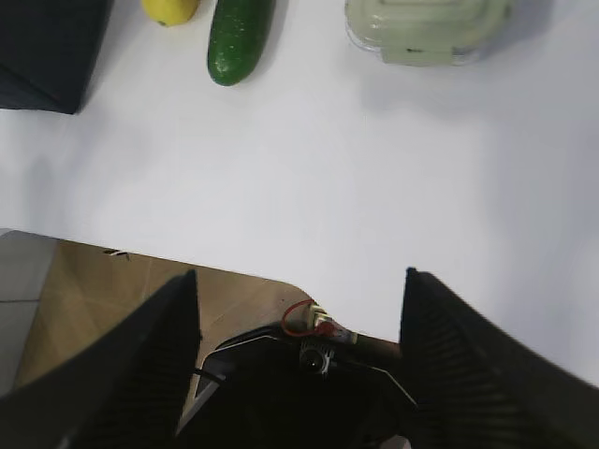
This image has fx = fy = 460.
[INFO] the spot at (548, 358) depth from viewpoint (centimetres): 28.6
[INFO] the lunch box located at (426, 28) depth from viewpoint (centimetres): 28.6
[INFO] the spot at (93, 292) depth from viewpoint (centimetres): 143.9
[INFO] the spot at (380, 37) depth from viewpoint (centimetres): 29.7
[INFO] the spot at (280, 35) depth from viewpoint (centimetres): 38.7
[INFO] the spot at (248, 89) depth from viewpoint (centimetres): 38.8
